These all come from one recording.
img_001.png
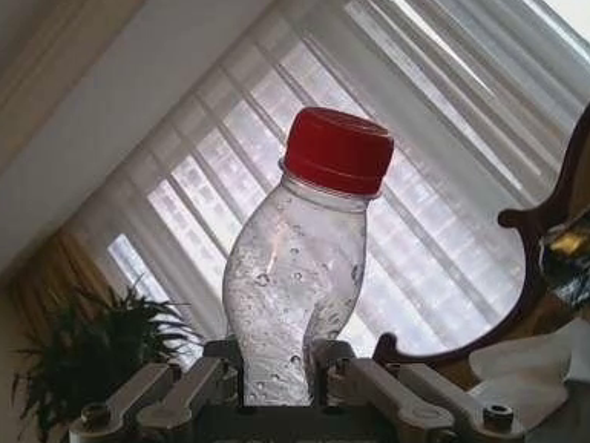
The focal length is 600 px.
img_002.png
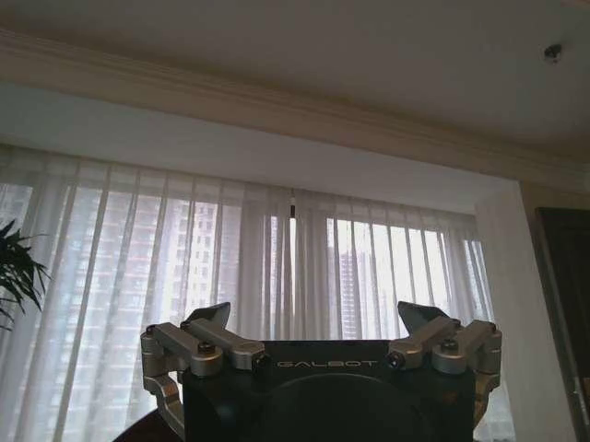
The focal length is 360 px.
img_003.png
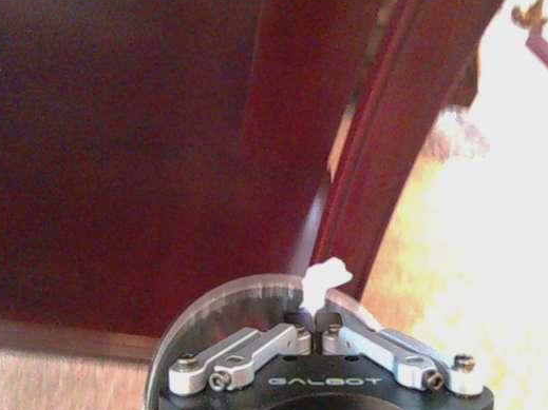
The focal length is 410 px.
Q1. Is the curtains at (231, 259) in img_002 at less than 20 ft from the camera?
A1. yes

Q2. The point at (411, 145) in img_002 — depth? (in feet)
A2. 7.4 ft

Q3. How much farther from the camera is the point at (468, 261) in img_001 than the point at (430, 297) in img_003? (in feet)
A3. 5.8 ft

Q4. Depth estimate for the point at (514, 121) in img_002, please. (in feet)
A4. 7.4 ft

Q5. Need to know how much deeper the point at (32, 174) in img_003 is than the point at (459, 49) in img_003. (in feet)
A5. 1.2 ft

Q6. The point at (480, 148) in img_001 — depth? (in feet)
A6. 8.2 ft

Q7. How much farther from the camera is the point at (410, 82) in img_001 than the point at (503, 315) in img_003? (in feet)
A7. 6.1 ft

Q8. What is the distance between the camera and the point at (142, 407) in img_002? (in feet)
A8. 6.9 ft

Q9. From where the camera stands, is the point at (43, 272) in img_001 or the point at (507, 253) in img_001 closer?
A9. the point at (507, 253) in img_001

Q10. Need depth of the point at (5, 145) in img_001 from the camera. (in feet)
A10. 7.3 ft

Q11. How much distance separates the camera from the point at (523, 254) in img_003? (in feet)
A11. 2.9 ft

